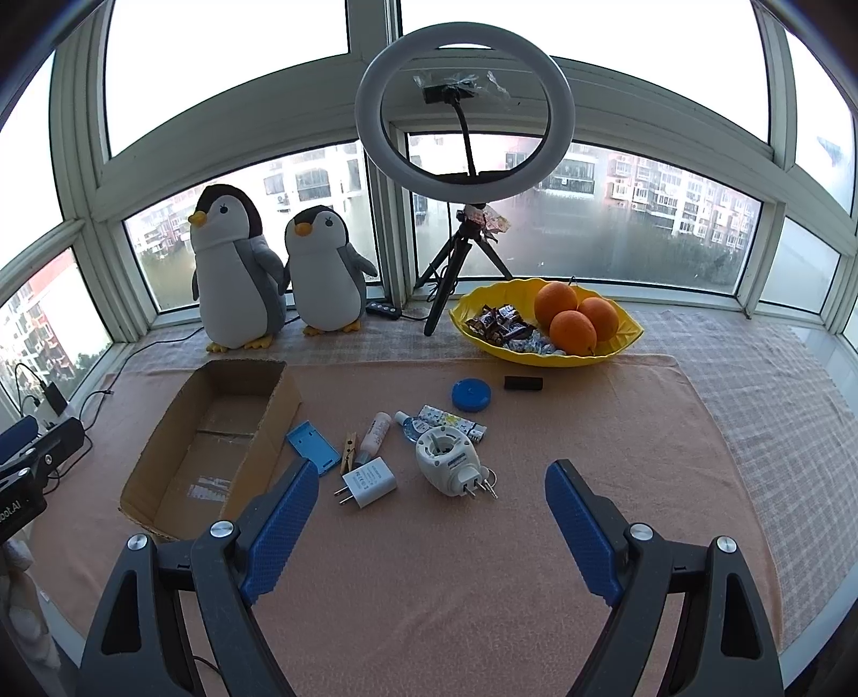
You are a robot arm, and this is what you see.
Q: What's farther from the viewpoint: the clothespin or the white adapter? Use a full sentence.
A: Out of the clothespin and the white adapter, the one further from the camera is the clothespin.
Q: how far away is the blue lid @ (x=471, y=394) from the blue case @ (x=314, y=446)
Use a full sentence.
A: Taking depth into account, the blue case and the blue lid are 203 mm apart.
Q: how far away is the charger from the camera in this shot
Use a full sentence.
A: From where the picture was taken, the charger is about 317 mm away.
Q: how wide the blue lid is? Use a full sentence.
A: From the image, the width of the blue lid is estimated at 50 mm.
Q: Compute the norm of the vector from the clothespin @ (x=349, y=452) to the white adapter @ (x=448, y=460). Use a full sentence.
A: The distance of the clothespin from the white adapter is about 123 mm.
